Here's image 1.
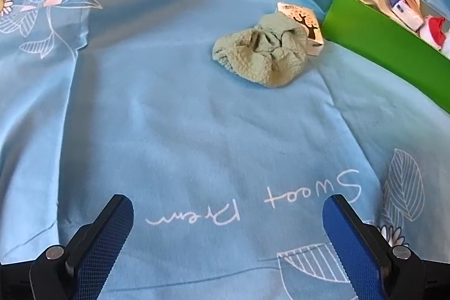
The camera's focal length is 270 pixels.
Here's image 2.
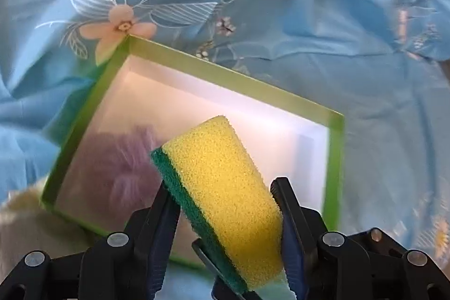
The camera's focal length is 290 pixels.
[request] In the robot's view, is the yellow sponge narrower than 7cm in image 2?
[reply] yes
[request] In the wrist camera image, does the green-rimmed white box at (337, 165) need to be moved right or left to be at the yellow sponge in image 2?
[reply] left
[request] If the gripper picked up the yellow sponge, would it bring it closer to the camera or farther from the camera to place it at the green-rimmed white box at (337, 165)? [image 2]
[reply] farther
